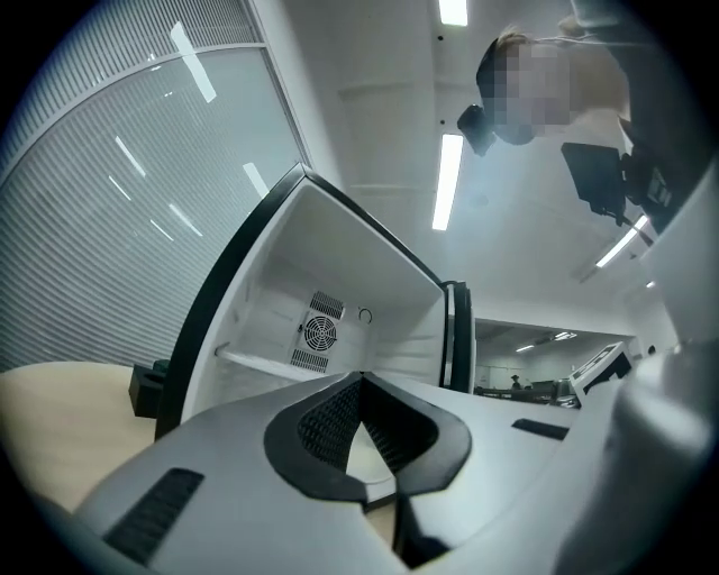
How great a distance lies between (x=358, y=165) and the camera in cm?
209.0

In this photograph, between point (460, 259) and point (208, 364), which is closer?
point (208, 364)

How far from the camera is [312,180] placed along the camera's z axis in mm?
218

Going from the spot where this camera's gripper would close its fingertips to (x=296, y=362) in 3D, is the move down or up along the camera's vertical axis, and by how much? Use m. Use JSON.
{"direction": "down", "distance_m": 0.107}

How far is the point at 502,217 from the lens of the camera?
183.8 centimetres

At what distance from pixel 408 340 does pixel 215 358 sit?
381 millimetres

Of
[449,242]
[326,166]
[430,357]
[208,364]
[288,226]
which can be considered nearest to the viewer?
[208,364]

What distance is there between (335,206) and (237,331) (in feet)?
0.960

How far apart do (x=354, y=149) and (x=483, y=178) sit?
1712mm

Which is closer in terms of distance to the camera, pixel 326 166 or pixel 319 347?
pixel 319 347

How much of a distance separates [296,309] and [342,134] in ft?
7.679

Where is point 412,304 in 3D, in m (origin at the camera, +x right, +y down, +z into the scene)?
(0.139, 0.040, 0.431)

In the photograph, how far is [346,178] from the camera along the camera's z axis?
200.9 centimetres

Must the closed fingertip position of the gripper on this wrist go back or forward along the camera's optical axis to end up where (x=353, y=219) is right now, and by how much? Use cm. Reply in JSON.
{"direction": "forward", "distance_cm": 14.6}

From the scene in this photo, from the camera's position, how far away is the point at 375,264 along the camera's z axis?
1.109 feet

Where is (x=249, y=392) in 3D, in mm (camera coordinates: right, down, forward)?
(-218, 205, 274)

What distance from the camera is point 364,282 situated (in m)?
0.401

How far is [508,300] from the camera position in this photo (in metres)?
2.633

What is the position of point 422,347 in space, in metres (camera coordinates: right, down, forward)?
(0.144, 0.132, 0.364)

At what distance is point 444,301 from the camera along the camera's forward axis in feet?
1.257

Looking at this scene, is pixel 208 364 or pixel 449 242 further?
pixel 449 242

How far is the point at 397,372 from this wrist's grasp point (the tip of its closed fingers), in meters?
0.320

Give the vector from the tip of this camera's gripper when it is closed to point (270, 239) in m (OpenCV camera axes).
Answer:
(-0.120, -0.116, 0.084)

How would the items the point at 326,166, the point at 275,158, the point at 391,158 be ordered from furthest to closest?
1. the point at 391,158
2. the point at 326,166
3. the point at 275,158

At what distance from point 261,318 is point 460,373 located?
426 millimetres

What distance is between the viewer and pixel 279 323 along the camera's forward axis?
1.129 ft

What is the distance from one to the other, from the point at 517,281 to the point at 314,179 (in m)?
3.704
